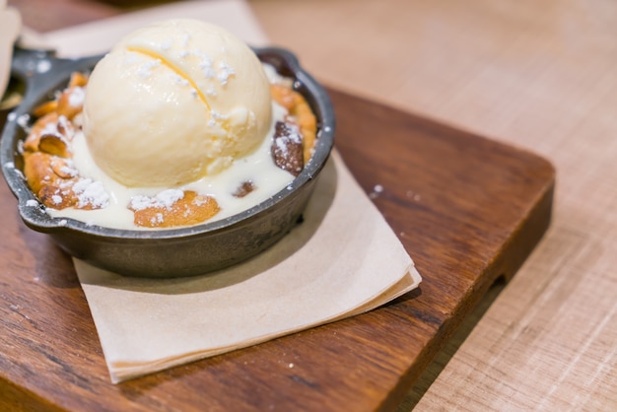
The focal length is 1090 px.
[request] distance from the napkin fold near (255, 288) to the dessert in skillet near (169, 133), in mm? Return JSON.
[reply] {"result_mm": 61}
[request] Estimate the real-world distance between the vanilla ice cream scoop near (174, 103) and point (353, 274). [mm] Return JSON.
[reply] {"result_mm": 85}
[request] Can you tell if the vanilla ice cream scoop near (174, 103) is more than 300 millimeters away from the camera? Return JSON.
[reply] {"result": true}
